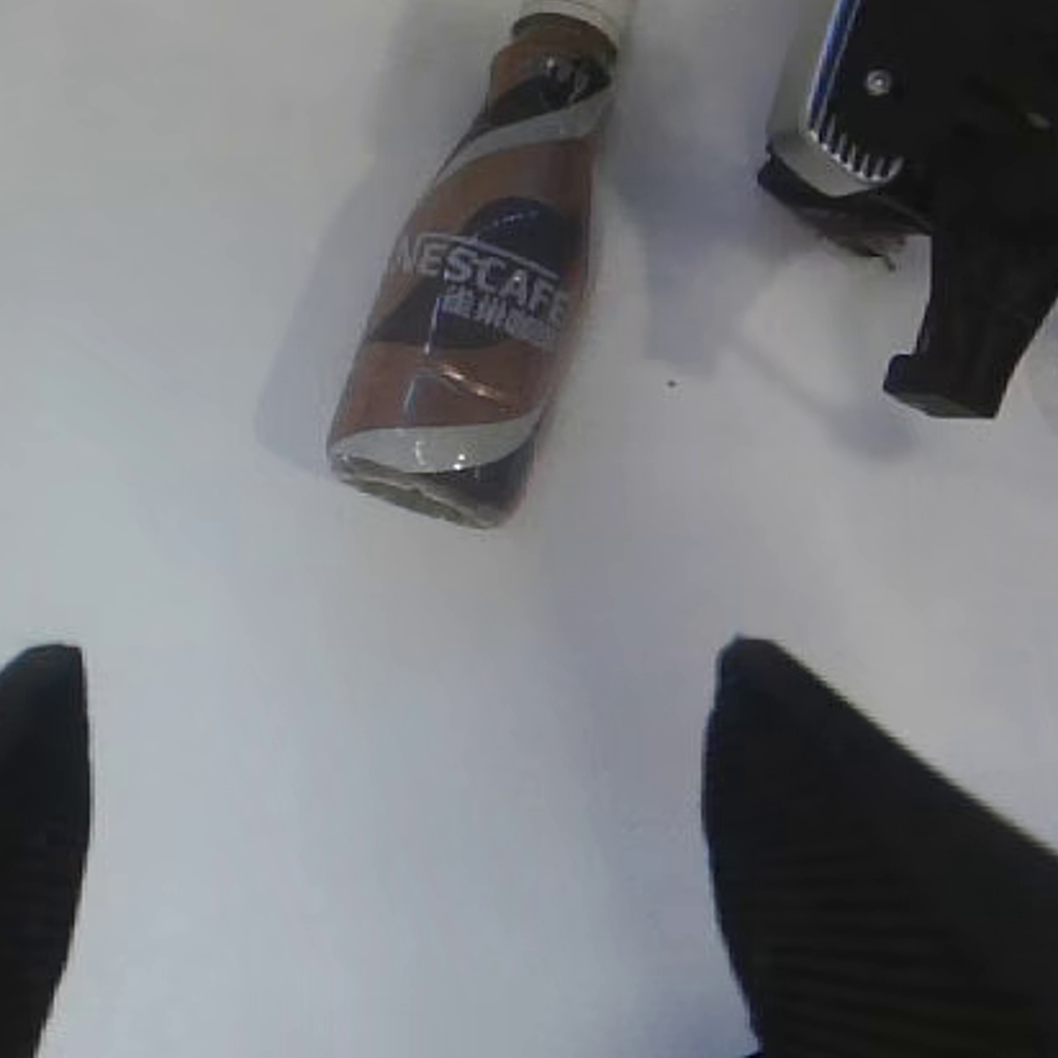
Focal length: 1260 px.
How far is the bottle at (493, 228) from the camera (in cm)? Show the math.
Real size: about 4.9 cm
Edges: (420, 204), (586, 259)
Size in pixels = sqrt((586 - 420)^2 + (259 - 204)^2) = 175 px
Depth = focal length * real size / size in pixels = 1260 * 4.9 / 175 = 35.3 cm
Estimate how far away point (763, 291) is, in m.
0.404
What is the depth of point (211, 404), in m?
0.395
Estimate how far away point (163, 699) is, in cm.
38.3
